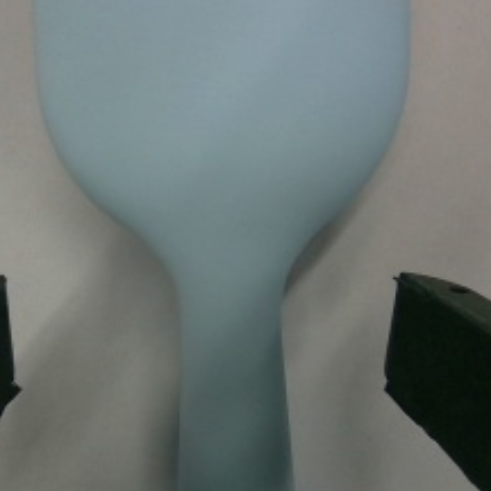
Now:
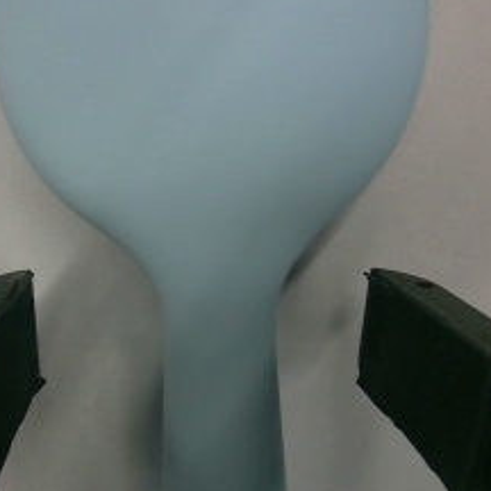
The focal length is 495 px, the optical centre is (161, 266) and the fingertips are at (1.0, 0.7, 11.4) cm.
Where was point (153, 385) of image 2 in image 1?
[170, 389]
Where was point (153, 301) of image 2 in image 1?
[170, 302]
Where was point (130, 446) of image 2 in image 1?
[146, 448]
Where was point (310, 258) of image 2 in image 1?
[314, 259]
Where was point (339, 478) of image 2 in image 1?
[350, 472]
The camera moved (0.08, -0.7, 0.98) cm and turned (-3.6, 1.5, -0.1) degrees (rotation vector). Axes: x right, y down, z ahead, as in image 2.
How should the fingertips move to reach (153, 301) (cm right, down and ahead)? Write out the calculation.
Same point in image 1: (170, 302)
Lens distortion: small
With the camera's turn undone = (170, 302) rotated by (3.6, -1.5, 0.1) degrees = (157, 271)
Disparity in y = 271 − 301 = -30 px
Pixels from centre = 271 − 266 = 5 px
Depth = (focal length × move down − pixels from centre × move ahead) / disparity = (495 × (-0.7) − 5 × 0.98) / (-30) = (-346.5 − 4.9) / (-30) = -351.4 / (-30) = 11.7 cm
Right of the camera = (x − centre x) × depth / focal length = (153 − 161) × 11.7 / 495 = -0.2 cm
Down from the camera = (y − centre y) × depth / focal length = (301 − 266) × 11.7 / 495 = 0.8 cm
From the fingertips = (right, down, depth) − fingertips = (-0.2, 0.8, 11.7) − (1.0, 0.7, 11.4) = (-1.2, 0.1, 0.3) cm
Would closing now pinch that exact spot? yes
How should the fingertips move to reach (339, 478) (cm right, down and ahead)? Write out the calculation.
Same point in image 1: (350, 472)
Lens distortion: small
With the camera's turn undone = (350, 472) rotated by (3.6, -1.5, 0.1) degrees = (331, 435)
Disparity in y = 435 − 478 = -43 px
Pixels from centre = 435 − 266 = 169 px
Depth = (focal length × move down − pixels from centre × move ahead) / disparity = (495 × (-0.7) − 169 × 0.98) / (-43) = (-346.5 − 165.62) / (-43) = -512.12 / (-43) = 11.9 cm
Right of the camera = (x − centre x) × depth / focal length = (339 − 161) × 11.9 / 495 = 4.3 cm
Down from the camera = (y − centre y) × depth / focal length = (478 − 266) × 11.9 / 495 = 5.1 cm
From the fingertips = (right, down, depth) − fingertips = (4.3, 5.1, 11.9) − (1.0, 0.7, 11.4) = (3.3, 4.4, 0.5) cm
Would closing now pinch that exact spot? no
